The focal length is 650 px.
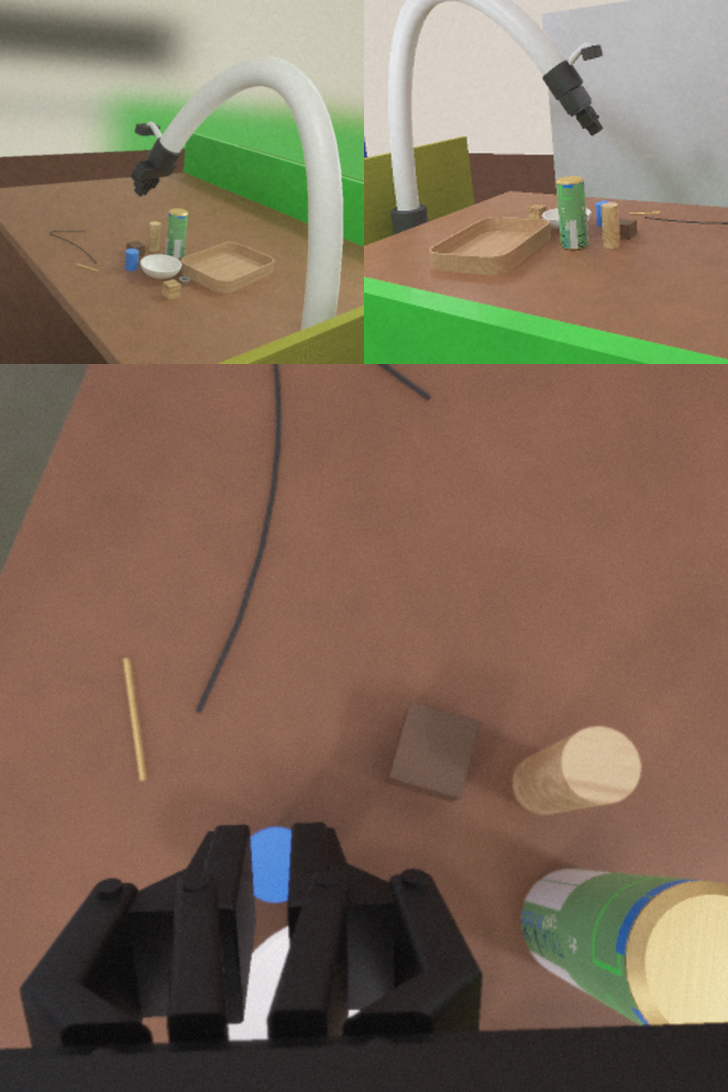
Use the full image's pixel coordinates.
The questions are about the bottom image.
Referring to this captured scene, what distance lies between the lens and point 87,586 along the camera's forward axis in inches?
14.32

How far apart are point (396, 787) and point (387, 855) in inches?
1.41

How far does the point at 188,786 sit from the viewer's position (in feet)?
1.131

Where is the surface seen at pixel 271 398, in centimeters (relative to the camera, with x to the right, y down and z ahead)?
(-5.6, -19.7, 38.8)

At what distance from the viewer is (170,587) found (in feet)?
1.197

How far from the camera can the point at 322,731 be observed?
0.352m

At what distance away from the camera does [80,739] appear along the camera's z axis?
34.8 centimetres

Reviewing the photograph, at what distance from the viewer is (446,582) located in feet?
1.213

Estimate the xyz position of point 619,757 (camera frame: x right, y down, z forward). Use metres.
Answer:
(0.104, 0.012, 0.272)

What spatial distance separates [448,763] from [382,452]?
0.628 ft

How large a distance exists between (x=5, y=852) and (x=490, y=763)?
0.859 feet

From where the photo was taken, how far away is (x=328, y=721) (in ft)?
1.159

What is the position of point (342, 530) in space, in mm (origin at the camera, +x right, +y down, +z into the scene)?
(-13, -113, 374)

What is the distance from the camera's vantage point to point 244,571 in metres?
0.368

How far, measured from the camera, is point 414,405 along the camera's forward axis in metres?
0.389
